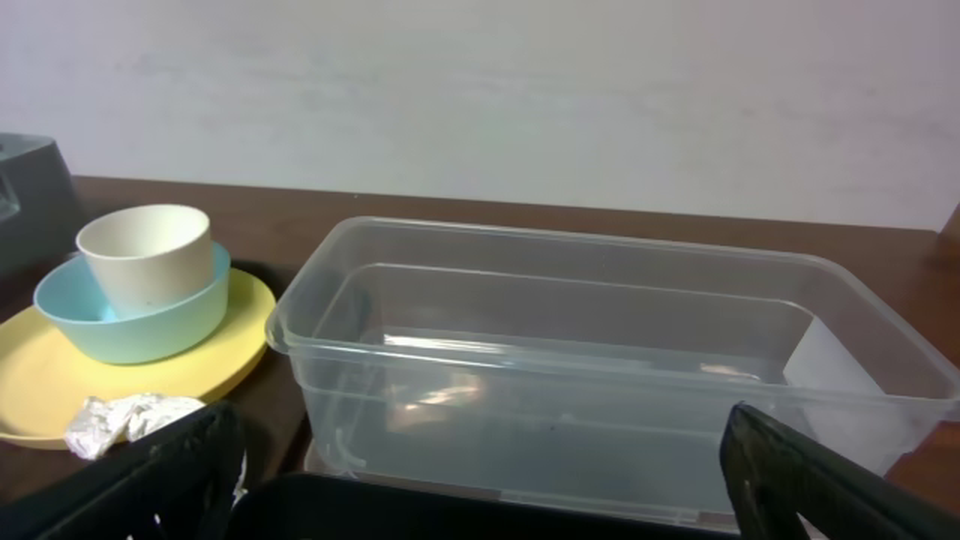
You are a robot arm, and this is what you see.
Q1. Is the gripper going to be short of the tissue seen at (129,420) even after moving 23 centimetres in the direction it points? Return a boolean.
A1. false

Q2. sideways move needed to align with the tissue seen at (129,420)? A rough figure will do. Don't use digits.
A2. left by nineteen centimetres

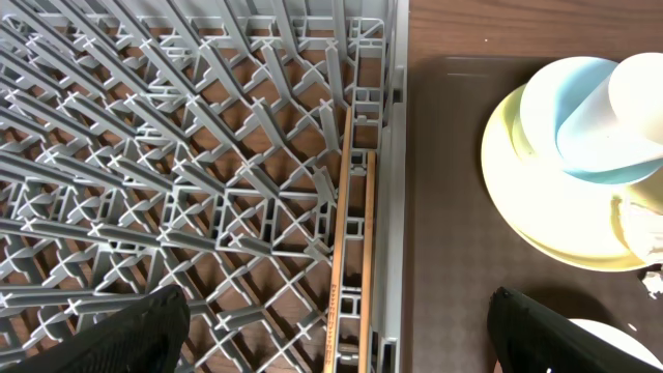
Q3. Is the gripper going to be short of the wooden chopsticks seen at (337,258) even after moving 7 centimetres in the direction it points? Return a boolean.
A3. true

